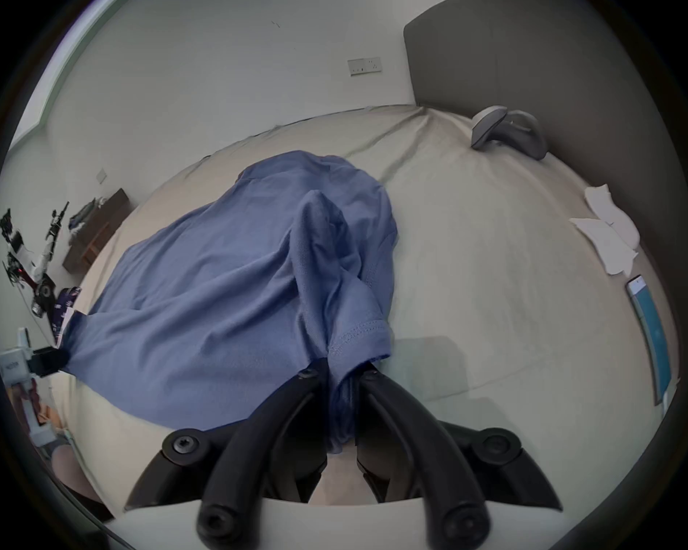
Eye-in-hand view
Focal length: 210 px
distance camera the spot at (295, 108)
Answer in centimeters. 88.8
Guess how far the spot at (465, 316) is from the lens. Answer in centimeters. 12.0
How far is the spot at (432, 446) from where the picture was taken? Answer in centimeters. 4.2
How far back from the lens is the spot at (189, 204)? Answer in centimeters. 41.2
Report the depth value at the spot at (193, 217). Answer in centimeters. 29.7
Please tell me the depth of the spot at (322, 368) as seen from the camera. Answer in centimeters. 9.6
